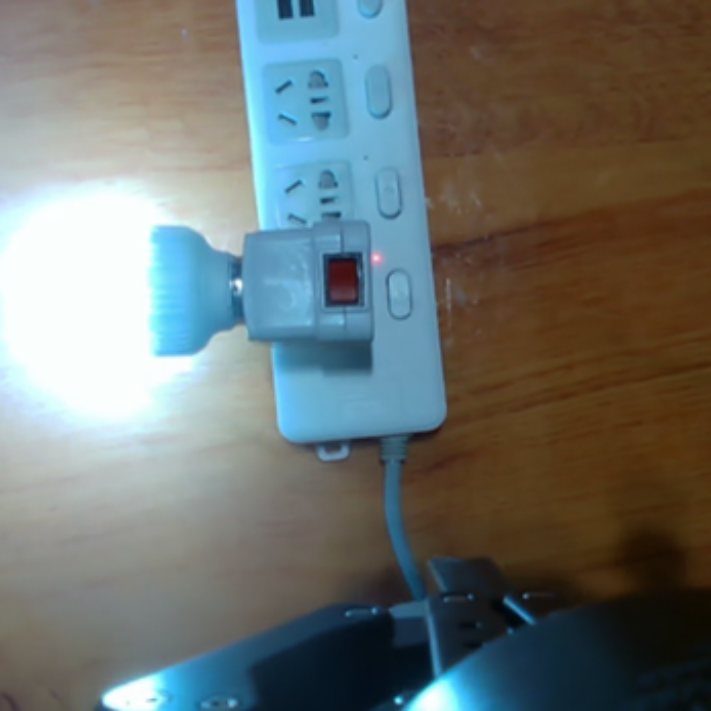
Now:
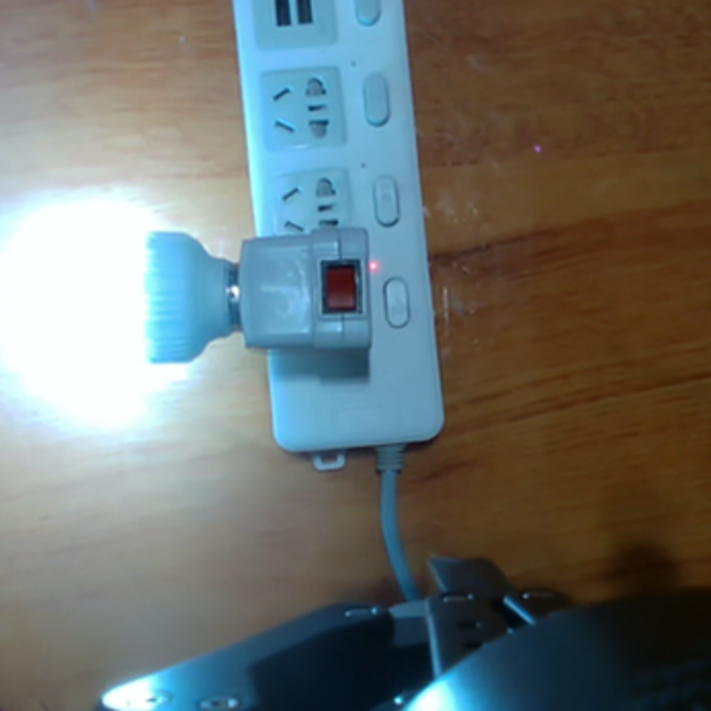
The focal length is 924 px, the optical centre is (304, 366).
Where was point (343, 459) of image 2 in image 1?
[347, 450]
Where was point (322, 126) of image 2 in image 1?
[325, 118]
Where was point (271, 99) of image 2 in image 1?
[273, 92]
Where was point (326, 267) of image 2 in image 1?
[328, 260]
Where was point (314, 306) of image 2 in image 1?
[317, 299]
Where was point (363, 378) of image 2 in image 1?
[366, 369]
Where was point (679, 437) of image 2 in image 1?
[682, 426]
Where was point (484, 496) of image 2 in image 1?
[488, 486]
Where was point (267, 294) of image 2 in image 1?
[270, 287]
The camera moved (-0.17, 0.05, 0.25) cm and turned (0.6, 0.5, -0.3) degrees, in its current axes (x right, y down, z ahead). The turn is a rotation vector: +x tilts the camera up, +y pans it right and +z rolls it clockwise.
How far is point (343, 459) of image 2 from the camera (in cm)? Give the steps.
Same point in image 1: (347, 450)
Lens distortion: small
Without the rotation = (347, 450) rotated by (-0.6, -0.5, 0.3) degrees = (338, 460)
Shift in x = 338 − 343 = -5 px, too small to triangulate
Estimated depth ≈ 40.1 cm
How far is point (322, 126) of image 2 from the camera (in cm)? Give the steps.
Same point in image 1: (325, 118)
Lens distortion: small
Without the rotation = (325, 118) rotated by (-0.6, -0.5, 0.3) degrees = (318, 128)
Shift in x = 318 − 322 = -4 px, too small to triangulate
Estimated depth ≈ 38.1 cm
